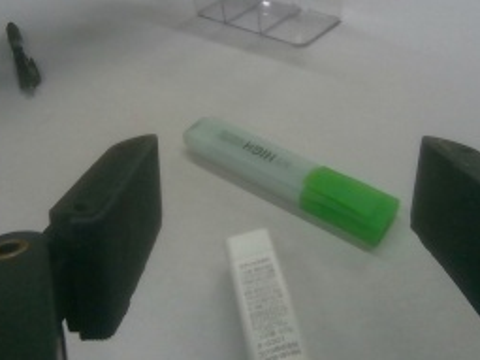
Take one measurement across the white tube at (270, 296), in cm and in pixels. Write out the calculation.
True span ≈ 1.9 cm
Edges: (238, 305), (289, 292)
Apparent span = √((289 - 238)² + (305 - 292)²) = 53 px
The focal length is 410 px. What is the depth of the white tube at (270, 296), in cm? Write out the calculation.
Distance = focal length · true span / apparent span = 410 · 1.9 / 53 = 14.7 cm
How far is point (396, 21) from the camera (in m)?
0.334
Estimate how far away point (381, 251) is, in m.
0.178
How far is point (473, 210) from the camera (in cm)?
8.0
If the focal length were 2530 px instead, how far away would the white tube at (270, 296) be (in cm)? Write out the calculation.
Distance = focal length · true span / apparent span = 2530 · 1.9 / 53 = 90.7 cm
